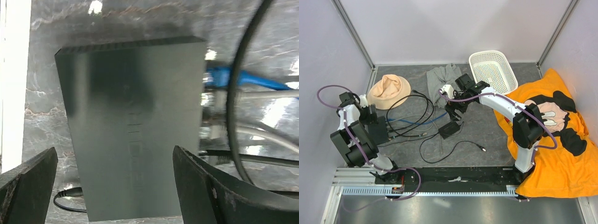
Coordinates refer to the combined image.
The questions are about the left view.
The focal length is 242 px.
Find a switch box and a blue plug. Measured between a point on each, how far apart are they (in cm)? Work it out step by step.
Switch box: pixel (135, 128), depth ≈ 18.2 cm
Blue plug: pixel (221, 75), depth ≈ 18.7 cm
Gap in the image plane ≈ 7.9 cm
Depth gap = 18.7 − 18.2 = 0.5 cm
Distance = √(gap in the image plane² + depth gap²) = √(7.9² + 0.5²) = 7.9 cm
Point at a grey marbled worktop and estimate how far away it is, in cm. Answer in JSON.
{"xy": [120, 5], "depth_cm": 16.5}
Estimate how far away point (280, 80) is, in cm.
19.2
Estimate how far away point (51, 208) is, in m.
0.257
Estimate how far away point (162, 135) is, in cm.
18.6
